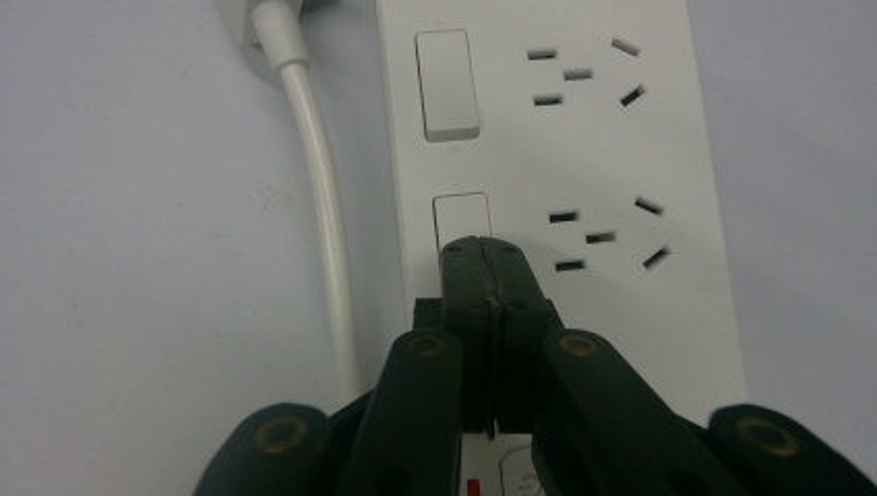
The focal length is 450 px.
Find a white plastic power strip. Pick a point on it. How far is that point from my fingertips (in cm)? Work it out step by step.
Where the fingertips would meet: at (473, 273), depth ~ 11.2 cm
White plastic power strip: at (549, 129), depth ~ 11.7 cm
Forward = object depth - fingertip depth = 11.7 - 11.2 = 0.5 cm
Right of the fingertips ~ 2.0 cm
Down from the fingertips ~ -3.7 cm
Straight-line distance = sqrt(forward**2 + right**2 + down**2) = sqrt(0.5**2 + 2.0**2 + (-3.7)**2) = 4.2 cm
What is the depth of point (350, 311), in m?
0.119
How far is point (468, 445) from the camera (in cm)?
8.8
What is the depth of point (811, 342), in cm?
14.0
